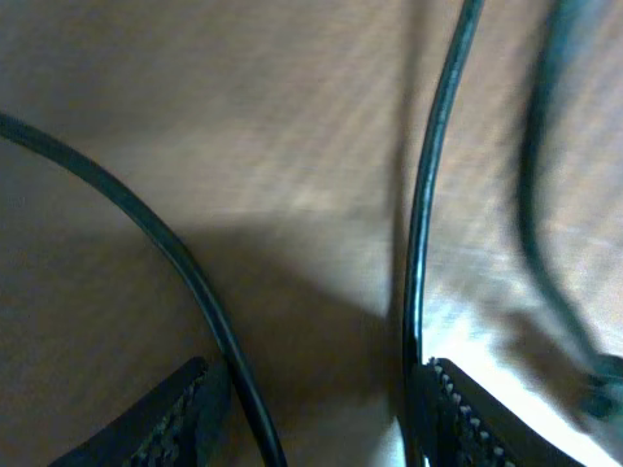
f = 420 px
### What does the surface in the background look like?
It is a blurred, brownish surface with a bright patch at the lower right.

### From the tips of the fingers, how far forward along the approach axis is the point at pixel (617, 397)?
About 0.6 cm

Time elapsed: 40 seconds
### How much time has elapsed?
40 seconds

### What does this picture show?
A close-up of dark green cables or cords over a blurred brownish surface, with black gripper fingers at the bottom edge.

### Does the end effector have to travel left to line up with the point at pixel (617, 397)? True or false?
False

